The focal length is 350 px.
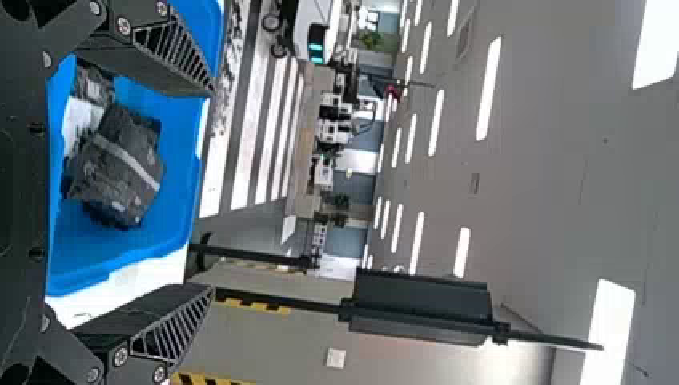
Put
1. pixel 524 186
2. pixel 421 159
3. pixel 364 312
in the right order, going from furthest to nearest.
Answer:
pixel 421 159 > pixel 524 186 > pixel 364 312

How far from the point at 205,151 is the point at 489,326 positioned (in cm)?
214.8

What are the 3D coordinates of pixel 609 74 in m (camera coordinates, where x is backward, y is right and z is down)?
(-2.388, 1.876, -0.813)

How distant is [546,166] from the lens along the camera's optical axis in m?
2.96

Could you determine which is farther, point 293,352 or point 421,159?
point 421,159

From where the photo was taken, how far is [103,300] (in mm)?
446

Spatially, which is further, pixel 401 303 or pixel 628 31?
pixel 628 31

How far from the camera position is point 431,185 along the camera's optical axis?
6.58m

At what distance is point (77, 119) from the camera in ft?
0.94

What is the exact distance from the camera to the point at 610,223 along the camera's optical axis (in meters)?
2.14

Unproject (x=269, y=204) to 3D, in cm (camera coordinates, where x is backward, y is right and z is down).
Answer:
(-523.9, -105.6, 20.0)

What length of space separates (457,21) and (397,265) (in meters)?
5.28

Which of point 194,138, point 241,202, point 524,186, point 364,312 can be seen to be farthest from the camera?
point 241,202

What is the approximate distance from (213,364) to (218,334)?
0.23 meters

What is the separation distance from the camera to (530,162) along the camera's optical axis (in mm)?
3227

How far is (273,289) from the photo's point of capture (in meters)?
2.68

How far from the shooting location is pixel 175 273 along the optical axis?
0.63m

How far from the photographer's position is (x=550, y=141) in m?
2.97

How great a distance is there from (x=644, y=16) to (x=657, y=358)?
6.626 feet

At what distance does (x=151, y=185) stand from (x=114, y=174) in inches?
2.66

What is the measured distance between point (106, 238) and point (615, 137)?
2.79 meters

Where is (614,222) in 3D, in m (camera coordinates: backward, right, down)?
(-2.123, 1.697, 0.191)

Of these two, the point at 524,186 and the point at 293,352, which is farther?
the point at 524,186
